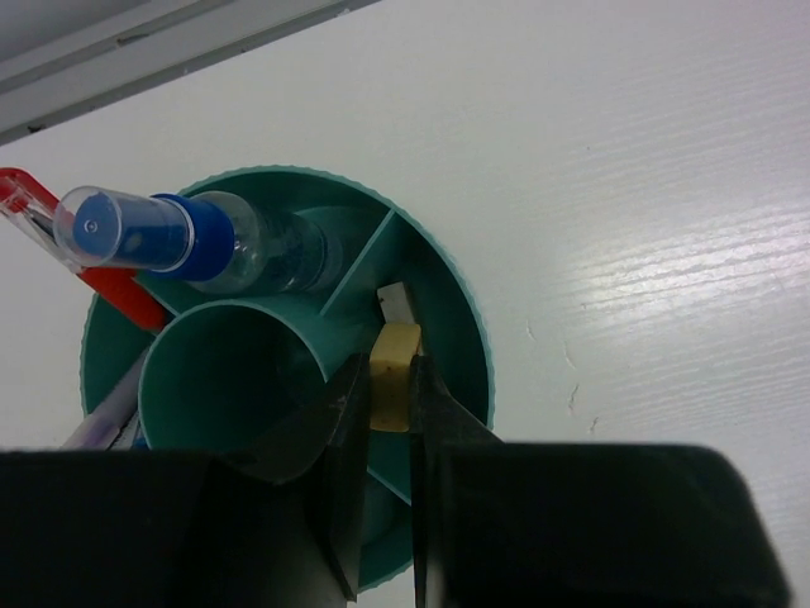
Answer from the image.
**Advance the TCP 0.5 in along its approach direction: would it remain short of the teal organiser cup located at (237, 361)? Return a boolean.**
true

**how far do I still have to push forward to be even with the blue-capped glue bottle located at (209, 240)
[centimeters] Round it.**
2 cm

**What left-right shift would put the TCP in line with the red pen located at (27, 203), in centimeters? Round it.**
left 10 cm

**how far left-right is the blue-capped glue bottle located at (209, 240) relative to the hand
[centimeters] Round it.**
left 5 cm

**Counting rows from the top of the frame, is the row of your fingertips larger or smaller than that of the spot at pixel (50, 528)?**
smaller

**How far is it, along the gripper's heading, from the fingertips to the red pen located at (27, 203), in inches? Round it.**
1 in

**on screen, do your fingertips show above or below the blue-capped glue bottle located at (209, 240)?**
below

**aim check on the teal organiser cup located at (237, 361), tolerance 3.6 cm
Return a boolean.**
false

